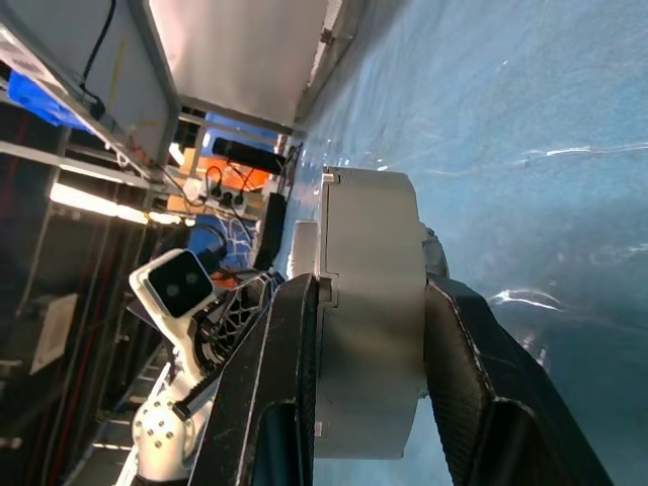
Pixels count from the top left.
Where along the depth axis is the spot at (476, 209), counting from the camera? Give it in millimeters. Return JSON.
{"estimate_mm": 211}
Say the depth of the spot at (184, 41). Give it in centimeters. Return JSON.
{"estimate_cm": 93.2}
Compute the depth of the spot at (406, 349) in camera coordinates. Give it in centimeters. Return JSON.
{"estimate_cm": 8.8}
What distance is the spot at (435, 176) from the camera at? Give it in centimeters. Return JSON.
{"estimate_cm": 26.5}
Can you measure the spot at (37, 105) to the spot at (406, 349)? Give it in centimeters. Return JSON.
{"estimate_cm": 79.1}
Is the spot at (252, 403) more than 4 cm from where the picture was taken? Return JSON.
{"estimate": true}
